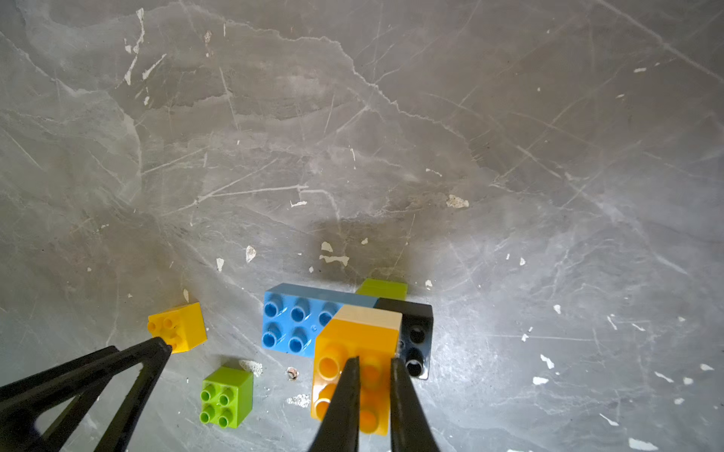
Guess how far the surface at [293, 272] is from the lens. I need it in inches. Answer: It's roughly 7.4 in from the lens.
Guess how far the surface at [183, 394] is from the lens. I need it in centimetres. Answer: Its depth is about 20.7 cm.
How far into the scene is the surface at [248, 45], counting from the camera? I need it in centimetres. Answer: 18.4 cm or so.
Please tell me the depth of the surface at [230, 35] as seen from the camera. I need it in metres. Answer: 0.185 m, roughly.
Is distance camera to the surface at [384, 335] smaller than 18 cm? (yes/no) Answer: Yes
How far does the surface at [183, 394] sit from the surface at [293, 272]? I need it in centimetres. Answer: That's roughly 13.9 cm.
